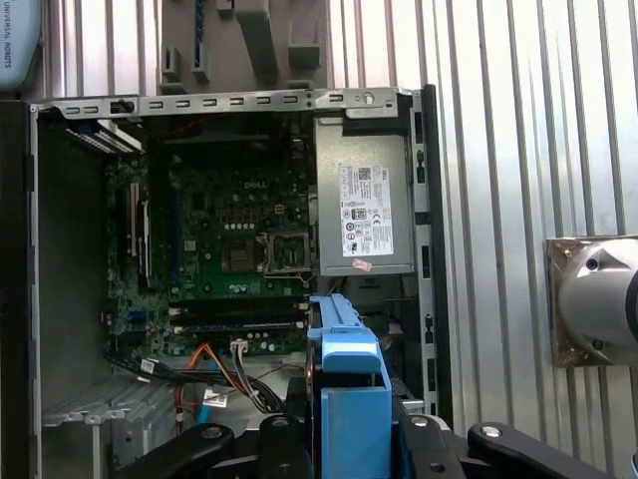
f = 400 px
What is the true 3D distance from the surface at (87, 124) to the surface at (148, 397), in cm? -> Roughly 25.7 cm.
What is the true 3D distance from the surface at (449, 411) to the surface at (71, 210), in cm? -> Roughly 39.7 cm.
What is the true 3D distance from the surface at (71, 323) to the surface at (396, 82), in cm? -> Roughly 46.0 cm.
